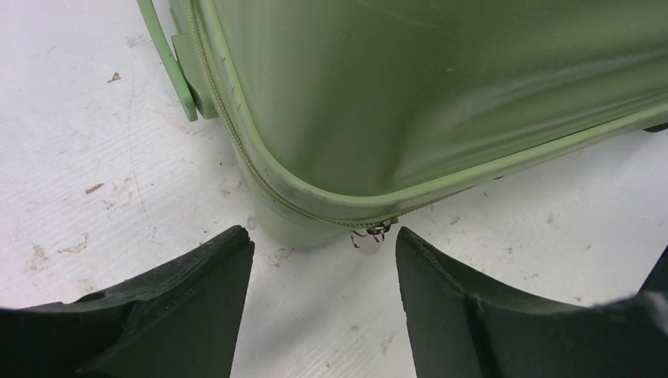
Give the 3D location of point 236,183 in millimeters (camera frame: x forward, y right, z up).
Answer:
(260, -73, 8)

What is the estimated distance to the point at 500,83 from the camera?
0.289ft

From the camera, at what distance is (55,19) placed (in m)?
0.27

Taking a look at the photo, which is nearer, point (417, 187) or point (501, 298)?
point (501, 298)

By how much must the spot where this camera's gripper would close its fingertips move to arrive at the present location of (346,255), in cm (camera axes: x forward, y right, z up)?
(11.0, 1.6, -3.0)

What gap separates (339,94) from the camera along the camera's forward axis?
80mm

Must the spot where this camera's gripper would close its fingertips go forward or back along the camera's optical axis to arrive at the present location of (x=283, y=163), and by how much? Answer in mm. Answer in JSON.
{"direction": "back", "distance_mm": 41}

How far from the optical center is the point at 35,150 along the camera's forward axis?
238mm

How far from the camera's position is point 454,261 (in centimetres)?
10.1

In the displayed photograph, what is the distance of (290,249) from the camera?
25.2 cm

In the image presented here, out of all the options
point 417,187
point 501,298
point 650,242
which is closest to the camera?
point 501,298

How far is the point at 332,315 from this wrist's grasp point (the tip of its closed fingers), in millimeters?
118

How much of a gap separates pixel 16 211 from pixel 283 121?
0.779 feet

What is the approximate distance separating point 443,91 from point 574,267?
29.8 cm

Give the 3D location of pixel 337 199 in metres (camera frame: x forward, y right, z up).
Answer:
(0.113, 0.002, -0.002)

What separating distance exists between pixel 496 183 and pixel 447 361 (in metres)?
0.27

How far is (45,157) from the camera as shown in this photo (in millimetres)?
238

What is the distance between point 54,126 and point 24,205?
6.0 cm

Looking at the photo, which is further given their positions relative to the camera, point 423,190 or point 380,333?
point 380,333

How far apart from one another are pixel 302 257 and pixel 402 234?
0.446 feet

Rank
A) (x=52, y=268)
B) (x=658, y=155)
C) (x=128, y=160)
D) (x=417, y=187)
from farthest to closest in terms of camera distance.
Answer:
1. (x=658, y=155)
2. (x=128, y=160)
3. (x=52, y=268)
4. (x=417, y=187)

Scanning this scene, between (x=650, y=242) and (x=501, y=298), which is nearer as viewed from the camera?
(x=501, y=298)

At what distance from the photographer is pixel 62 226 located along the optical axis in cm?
22.7

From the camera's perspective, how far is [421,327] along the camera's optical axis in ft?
0.34

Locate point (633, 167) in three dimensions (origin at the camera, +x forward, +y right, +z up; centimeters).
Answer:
(34.9, 31.3, 2.7)

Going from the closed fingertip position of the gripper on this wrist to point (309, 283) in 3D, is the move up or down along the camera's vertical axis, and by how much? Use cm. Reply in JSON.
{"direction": "down", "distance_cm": 4.9}

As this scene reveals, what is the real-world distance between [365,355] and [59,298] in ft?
0.67
